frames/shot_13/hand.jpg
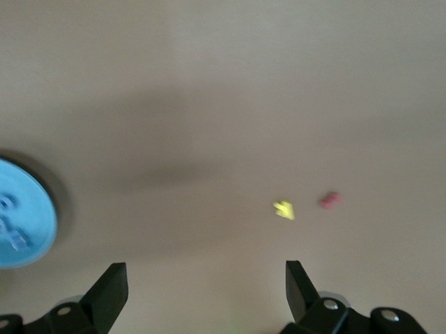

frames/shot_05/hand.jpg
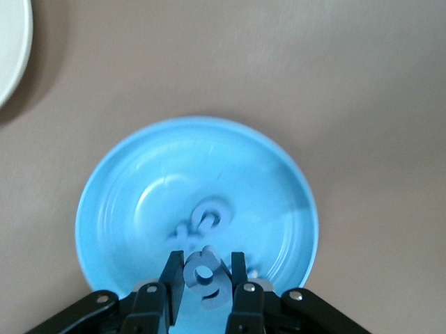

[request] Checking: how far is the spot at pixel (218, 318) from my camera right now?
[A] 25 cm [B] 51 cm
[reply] [A]
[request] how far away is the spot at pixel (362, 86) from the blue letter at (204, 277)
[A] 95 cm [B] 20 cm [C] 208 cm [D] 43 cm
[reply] [B]
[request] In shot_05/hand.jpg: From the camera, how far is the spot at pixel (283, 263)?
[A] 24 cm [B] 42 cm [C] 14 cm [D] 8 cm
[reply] [A]
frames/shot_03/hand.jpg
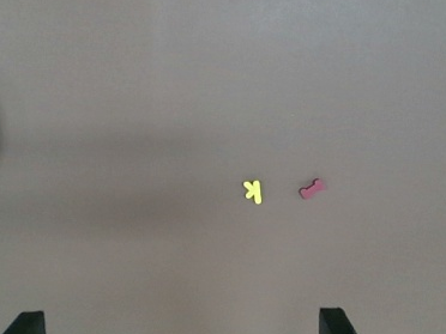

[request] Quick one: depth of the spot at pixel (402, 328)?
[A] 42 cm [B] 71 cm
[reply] [B]
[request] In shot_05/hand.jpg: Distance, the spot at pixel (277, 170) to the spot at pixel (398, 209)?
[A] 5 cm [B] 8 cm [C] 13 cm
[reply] [C]
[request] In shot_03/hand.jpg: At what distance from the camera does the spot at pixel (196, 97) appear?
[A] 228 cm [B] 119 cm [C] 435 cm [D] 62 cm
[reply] [D]
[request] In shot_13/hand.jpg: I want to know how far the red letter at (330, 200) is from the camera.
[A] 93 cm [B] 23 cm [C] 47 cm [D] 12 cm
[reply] [C]
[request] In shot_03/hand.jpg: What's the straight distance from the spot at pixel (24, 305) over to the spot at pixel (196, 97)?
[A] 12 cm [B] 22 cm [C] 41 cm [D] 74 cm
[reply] [C]
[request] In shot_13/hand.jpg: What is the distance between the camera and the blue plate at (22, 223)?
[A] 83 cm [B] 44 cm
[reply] [B]
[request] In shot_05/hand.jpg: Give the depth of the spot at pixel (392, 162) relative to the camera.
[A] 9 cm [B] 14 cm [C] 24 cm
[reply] [C]
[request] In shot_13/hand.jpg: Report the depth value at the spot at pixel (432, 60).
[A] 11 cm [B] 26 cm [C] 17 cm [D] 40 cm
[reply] [D]
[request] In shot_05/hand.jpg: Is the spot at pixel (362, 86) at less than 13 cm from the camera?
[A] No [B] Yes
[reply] [A]
